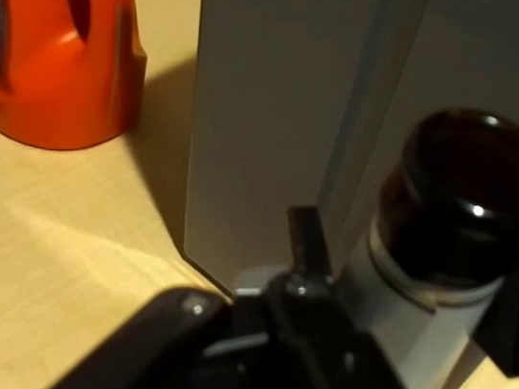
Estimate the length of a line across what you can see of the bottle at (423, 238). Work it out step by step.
True size ≈ 2.5 cm
Edges: (377, 212), (501, 284)
Apparent size = √((501 - 377)² + (284 - 212)²) = 143 px
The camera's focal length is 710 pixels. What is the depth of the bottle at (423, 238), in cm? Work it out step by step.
Depth = focal length · true size / apparent size = 710 · 2.5 / 143 = 12.4 cm
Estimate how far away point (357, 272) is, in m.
0.138
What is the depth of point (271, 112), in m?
0.346
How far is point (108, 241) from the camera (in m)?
0.481
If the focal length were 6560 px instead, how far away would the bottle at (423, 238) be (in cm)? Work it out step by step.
Depth = focal length · true size / apparent size = 6560 · 2.5 / 143 = 114.7 cm
